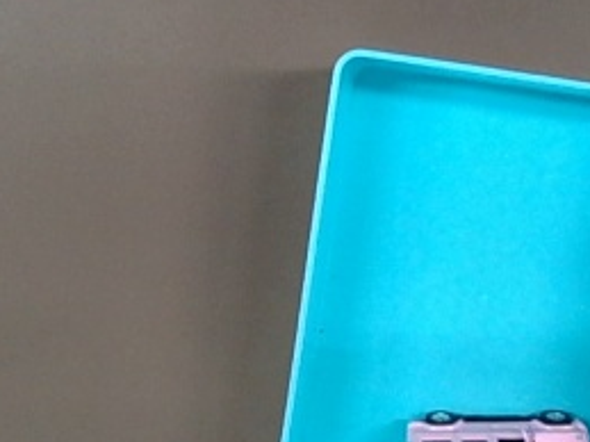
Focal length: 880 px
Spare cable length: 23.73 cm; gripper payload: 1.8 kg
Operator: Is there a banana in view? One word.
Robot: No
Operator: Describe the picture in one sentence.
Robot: A bright blue tray sits on a plain grey-brown surface, with a pink toy vehicle partly visible inside it at the bottom edge of the photo.
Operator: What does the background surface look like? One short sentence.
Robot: It is a plain, grey-brown surface.
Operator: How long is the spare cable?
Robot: 23.73 cm
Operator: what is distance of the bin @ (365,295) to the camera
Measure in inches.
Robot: about 24.0 inches
